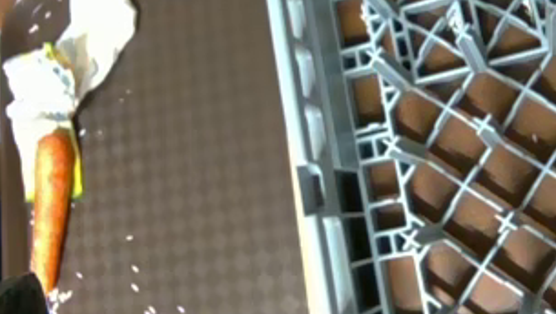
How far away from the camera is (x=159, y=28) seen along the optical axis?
0.521 metres

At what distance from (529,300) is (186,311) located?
25.9 centimetres

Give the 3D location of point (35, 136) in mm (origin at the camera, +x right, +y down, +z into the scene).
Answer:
(-206, -20, 543)

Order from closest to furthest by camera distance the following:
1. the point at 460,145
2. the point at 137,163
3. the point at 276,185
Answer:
the point at 460,145
the point at 276,185
the point at 137,163

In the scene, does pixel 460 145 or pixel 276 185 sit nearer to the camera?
pixel 460 145

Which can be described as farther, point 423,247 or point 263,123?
point 263,123

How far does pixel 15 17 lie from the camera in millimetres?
589

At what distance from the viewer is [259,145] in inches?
18.44

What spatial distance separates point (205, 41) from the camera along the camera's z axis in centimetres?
49.9

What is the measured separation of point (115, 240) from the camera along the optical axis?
520mm

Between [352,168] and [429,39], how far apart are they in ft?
0.346

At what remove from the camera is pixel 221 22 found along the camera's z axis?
494 mm

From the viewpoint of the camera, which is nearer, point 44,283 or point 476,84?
point 476,84

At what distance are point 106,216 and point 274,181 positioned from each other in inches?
6.20

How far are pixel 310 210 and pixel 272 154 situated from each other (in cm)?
12.3

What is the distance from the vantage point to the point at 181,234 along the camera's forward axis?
49.2 cm

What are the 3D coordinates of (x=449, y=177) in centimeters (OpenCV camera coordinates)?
(11.6, 1.4, 39.1)

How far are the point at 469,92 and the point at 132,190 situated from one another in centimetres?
28.9

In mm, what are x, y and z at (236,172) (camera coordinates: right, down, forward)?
(-31, 11, 475)

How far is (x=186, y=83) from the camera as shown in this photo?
504mm

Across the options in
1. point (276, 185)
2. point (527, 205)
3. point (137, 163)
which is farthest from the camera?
point (137, 163)

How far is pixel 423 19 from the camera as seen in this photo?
0.411m

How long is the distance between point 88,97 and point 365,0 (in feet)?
0.880
